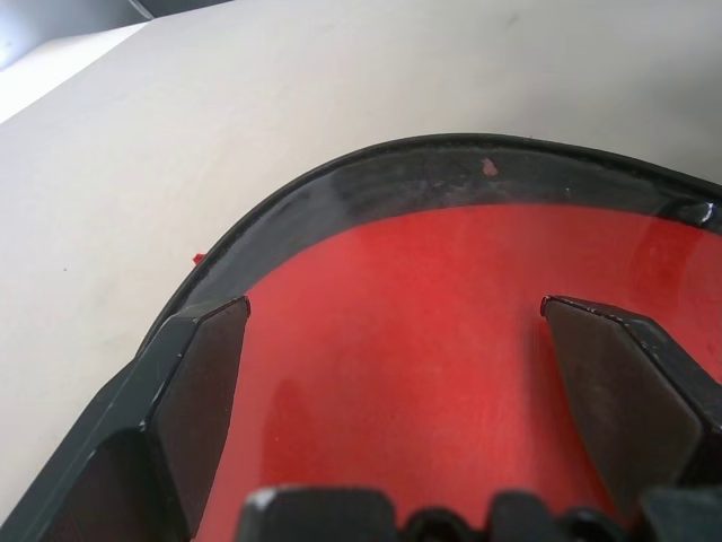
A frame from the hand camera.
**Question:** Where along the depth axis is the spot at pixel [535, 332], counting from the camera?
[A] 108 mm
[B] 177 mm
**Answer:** A

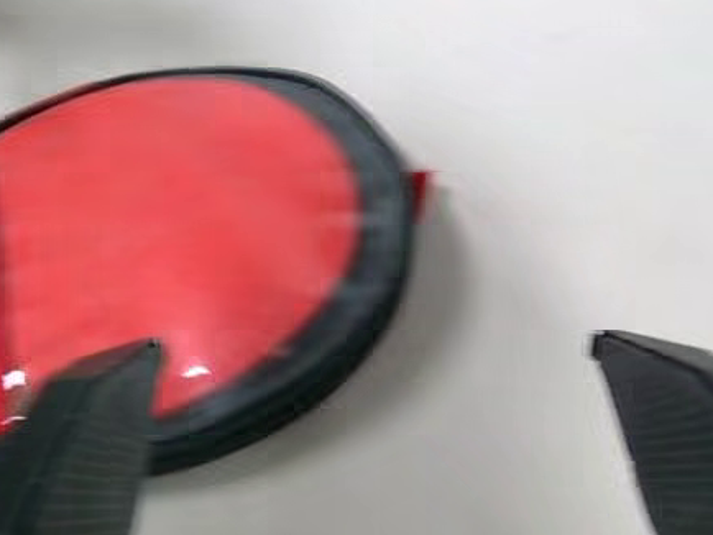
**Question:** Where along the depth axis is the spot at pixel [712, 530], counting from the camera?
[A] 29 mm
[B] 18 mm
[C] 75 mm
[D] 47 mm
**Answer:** C

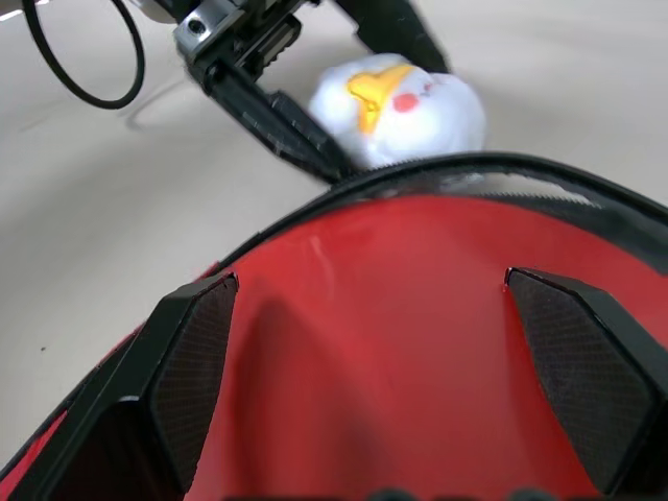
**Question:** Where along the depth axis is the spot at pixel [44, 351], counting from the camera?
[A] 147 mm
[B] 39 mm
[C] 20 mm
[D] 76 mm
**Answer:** A

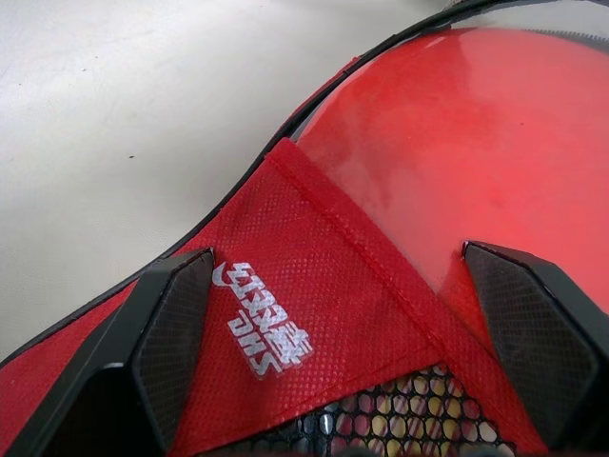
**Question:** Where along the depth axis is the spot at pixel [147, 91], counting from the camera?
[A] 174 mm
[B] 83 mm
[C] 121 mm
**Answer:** A

